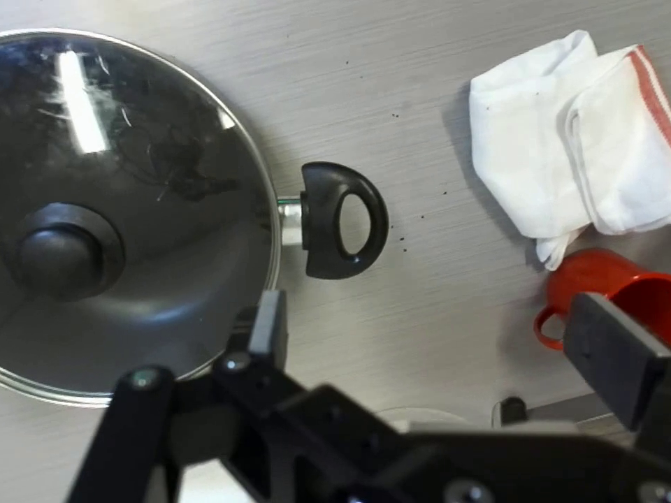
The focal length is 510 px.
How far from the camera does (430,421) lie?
1.759 feet

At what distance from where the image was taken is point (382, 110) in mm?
424

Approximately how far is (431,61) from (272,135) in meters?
0.14

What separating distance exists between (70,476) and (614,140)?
60.2 cm

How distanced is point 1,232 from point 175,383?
0.26 m

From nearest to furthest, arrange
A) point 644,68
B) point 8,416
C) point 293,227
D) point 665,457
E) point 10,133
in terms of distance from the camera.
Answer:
point 665,457, point 10,133, point 293,227, point 644,68, point 8,416

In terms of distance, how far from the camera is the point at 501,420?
0.54 meters

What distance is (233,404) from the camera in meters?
0.11

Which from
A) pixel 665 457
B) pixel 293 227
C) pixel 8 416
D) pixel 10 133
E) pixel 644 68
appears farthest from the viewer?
pixel 8 416

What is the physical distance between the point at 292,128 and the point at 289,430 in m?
0.36

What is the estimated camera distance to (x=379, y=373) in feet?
1.68

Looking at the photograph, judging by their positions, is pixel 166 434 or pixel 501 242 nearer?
pixel 166 434

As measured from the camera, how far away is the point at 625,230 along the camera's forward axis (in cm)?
44.8

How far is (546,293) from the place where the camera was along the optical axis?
1.631 ft

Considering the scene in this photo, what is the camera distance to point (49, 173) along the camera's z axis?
29.0 cm

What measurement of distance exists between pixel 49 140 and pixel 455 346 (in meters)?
0.39

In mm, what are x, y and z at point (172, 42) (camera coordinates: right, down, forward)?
(-124, -159, 389)

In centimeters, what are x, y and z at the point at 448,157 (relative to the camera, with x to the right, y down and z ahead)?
(9.7, -8.1, 44.4)

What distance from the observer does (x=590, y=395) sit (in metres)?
0.55

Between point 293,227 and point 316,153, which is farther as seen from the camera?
point 316,153

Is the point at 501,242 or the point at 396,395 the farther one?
the point at 396,395

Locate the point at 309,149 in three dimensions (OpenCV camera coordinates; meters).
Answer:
(-0.022, -0.085, 0.428)

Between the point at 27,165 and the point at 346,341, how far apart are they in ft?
1.01
